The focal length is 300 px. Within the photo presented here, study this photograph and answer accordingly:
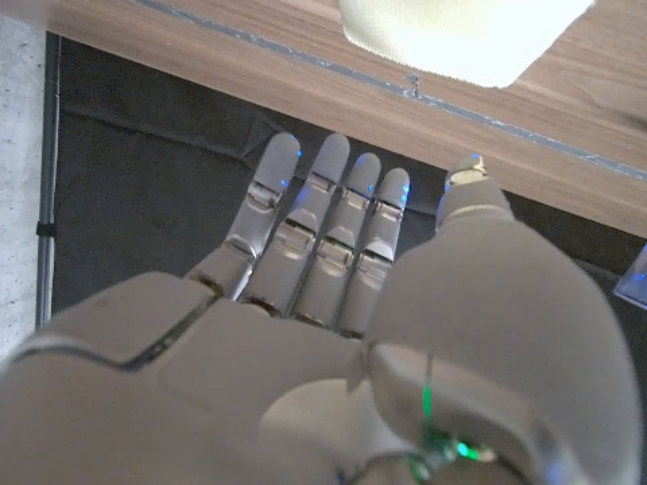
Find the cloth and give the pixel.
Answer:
(458,34)

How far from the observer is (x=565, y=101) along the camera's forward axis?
20.4 centimetres

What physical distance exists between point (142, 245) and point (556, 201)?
738mm

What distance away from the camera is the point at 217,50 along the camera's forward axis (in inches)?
13.18

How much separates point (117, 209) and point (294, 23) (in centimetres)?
52.1

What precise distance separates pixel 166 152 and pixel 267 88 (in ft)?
0.855

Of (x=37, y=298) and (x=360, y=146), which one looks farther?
(x=37, y=298)

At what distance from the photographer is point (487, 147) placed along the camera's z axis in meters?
0.347

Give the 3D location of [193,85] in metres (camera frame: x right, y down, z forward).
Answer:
(-0.227, -0.253, 0.536)

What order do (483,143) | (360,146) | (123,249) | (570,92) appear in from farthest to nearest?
(123,249) → (360,146) → (483,143) → (570,92)

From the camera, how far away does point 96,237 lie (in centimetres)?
59.1

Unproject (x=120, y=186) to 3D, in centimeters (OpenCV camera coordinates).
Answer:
(-38.0, -9.6, 57.2)

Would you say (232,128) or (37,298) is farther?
(37,298)

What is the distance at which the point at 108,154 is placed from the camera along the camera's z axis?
22.27 inches

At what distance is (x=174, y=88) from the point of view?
53.9 centimetres

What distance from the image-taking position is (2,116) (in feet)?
1.732

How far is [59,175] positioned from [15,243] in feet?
0.522

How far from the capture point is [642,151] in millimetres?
235
